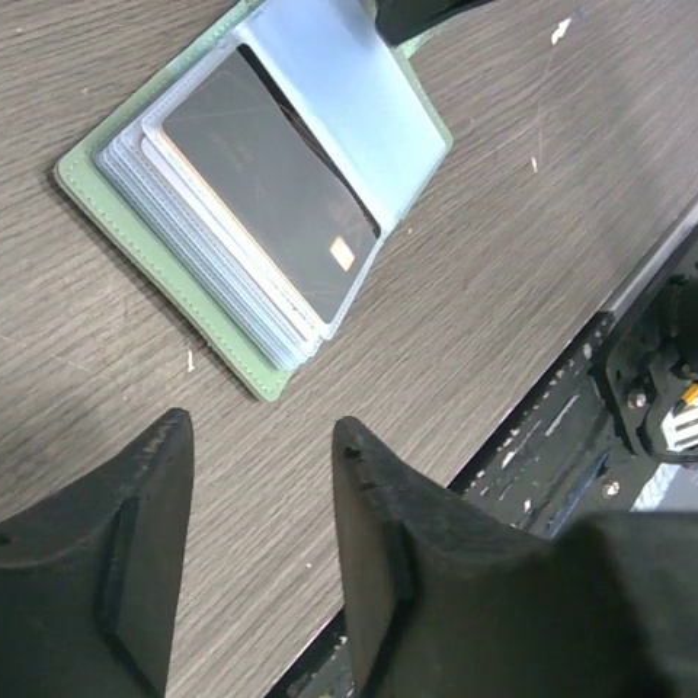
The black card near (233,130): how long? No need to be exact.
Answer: 8 cm
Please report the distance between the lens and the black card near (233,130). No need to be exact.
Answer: 20 cm
